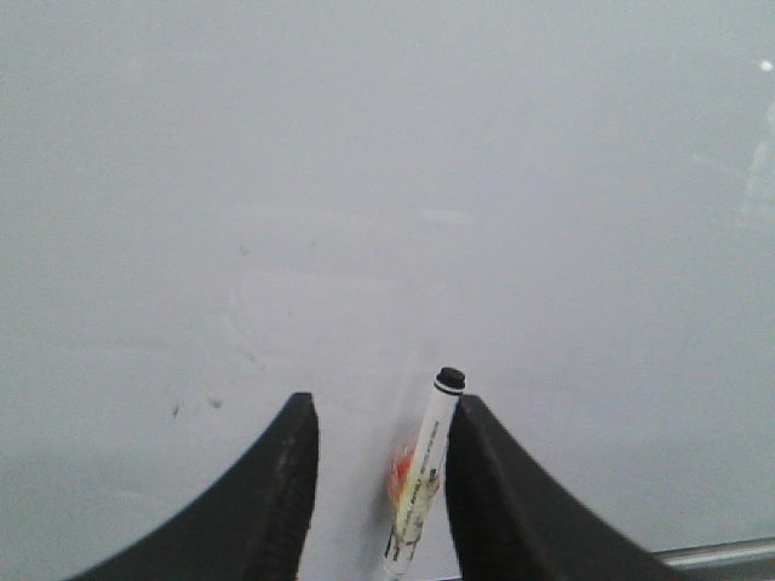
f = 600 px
Estimate how much forward motion is left before the fingertips draw level with the marker at (423, 485).
A) 15.4 centimetres B) 33.6 centimetres
A) 15.4 centimetres
Across and up/down, how far is the marker at (423, 485) from where the TCP is pointing?
A) right 2.1 centimetres, down 14.5 centimetres B) right 2.1 centimetres, up 14.5 centimetres C) left 2.1 centimetres, up 14.5 centimetres D) left 2.1 centimetres, down 14.5 centimetres
A) right 2.1 centimetres, down 14.5 centimetres
